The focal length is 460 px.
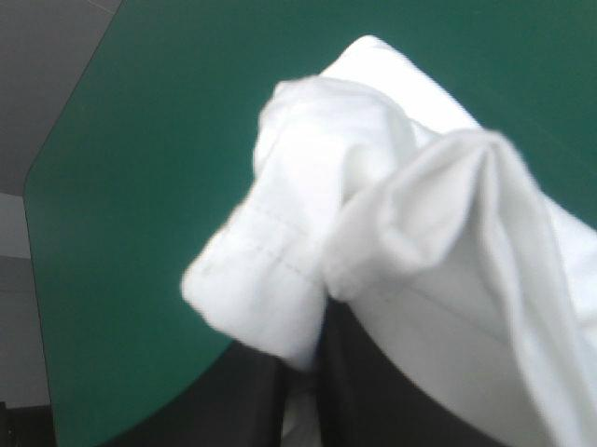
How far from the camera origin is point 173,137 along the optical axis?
39.2 cm

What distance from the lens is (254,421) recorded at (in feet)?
0.211

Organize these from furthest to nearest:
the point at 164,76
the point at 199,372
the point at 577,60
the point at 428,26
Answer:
the point at 164,76 → the point at 199,372 → the point at 428,26 → the point at 577,60

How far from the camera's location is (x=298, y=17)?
0.313m

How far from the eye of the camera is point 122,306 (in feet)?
1.272

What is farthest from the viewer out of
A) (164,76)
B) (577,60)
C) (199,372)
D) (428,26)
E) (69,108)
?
(69,108)

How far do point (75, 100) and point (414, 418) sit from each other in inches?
23.54

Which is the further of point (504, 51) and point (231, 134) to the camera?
point (231, 134)

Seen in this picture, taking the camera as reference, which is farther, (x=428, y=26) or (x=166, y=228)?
(x=166, y=228)

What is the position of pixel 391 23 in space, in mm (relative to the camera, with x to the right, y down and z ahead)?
(52, -99, 257)

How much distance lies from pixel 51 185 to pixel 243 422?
57.5 centimetres

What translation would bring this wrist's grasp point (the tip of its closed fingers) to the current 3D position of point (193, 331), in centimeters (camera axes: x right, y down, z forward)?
(-7.2, 5.7, 19.5)

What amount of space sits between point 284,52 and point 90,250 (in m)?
0.277

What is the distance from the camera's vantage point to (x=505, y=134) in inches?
7.88

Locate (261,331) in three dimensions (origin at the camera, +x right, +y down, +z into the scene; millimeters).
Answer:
(-7, 26, 93)

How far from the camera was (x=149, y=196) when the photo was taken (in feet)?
1.303

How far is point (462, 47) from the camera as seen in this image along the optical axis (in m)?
0.224

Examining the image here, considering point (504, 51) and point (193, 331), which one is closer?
point (504, 51)

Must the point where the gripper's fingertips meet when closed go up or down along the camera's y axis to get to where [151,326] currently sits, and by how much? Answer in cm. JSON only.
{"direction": "down", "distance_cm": 6.3}

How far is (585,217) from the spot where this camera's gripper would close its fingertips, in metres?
0.120

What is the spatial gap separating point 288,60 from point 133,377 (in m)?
0.262

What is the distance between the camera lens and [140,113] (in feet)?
1.449

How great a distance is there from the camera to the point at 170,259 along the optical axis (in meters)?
0.355

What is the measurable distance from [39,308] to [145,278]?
209 millimetres

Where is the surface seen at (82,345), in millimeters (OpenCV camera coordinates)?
(-194, 130, 419)

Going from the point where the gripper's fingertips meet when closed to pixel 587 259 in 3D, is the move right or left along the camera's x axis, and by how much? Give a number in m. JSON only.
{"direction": "right", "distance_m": 0.103}

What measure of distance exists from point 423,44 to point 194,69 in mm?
217
